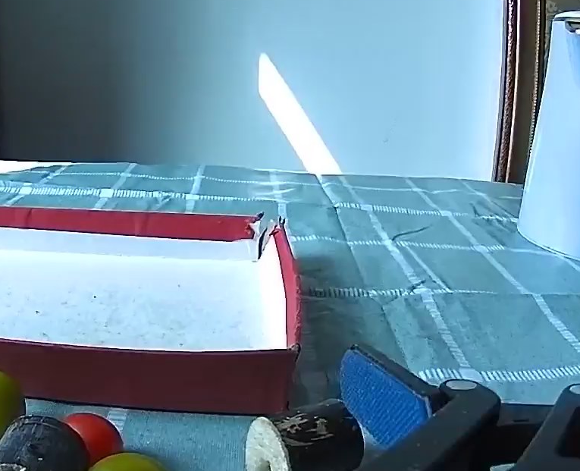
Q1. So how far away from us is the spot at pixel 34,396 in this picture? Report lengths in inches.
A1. 9.1 inches.

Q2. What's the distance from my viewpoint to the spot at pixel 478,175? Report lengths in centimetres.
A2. 113.5 centimetres.

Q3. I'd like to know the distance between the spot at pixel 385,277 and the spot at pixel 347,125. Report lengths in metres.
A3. 0.805 metres.

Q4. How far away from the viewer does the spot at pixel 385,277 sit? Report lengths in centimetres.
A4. 41.6 centimetres.

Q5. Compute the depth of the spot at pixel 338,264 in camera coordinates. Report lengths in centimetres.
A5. 43.3 centimetres.

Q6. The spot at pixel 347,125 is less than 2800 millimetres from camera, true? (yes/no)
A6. Yes.

